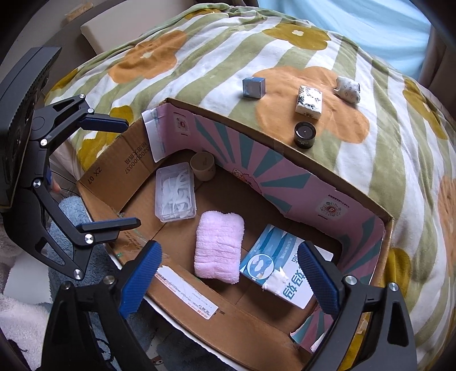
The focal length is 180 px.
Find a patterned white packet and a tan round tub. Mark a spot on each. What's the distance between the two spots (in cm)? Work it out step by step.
Patterned white packet: at (309, 103), depth ≈ 24.0 cm
Tan round tub: at (203, 165), depth ≈ 21.8 cm
Gap across the image ≈ 20.3 cm
Depth gap = 24.0 − 21.8 = 2.2 cm
Total distance = √(gap across the image² + depth gap²) = √(20.3² + 2.2²) = 20.4 cm
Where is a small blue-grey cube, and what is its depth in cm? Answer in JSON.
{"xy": [254, 88], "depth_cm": 25.1}
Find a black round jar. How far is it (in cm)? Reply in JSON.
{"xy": [305, 134], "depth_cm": 22.3}
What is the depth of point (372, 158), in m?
0.193
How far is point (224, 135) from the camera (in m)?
0.181
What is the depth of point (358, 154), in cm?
20.6
